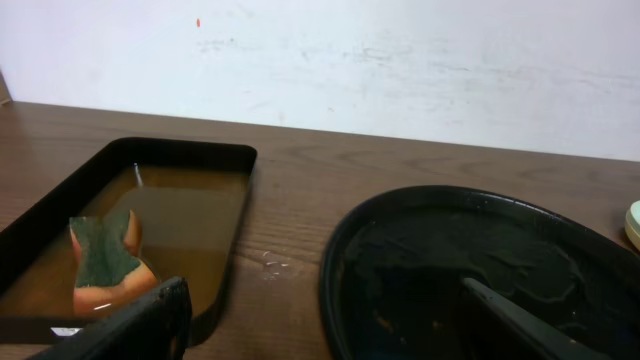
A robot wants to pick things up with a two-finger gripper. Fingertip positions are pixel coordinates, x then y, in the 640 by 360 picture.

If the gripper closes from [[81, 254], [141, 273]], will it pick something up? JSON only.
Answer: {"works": false, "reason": "too_narrow"}

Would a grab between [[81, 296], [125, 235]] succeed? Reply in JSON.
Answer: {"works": false, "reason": "too_narrow"}

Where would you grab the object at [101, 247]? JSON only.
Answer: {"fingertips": [[66, 275], [150, 252]]}

